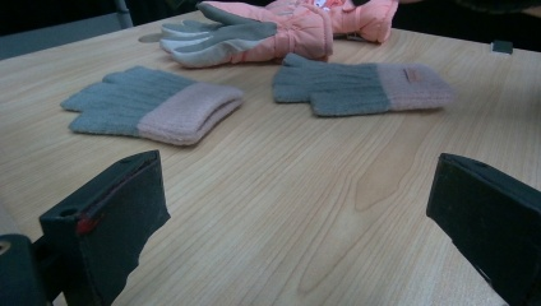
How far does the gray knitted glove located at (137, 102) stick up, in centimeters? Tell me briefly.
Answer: It stands 2.0 centimeters high.
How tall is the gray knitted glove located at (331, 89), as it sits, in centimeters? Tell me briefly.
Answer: It's 1.6 centimeters tall.
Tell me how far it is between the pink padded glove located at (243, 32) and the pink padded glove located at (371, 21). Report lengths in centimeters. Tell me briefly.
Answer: Straight line: 16.9 centimeters.
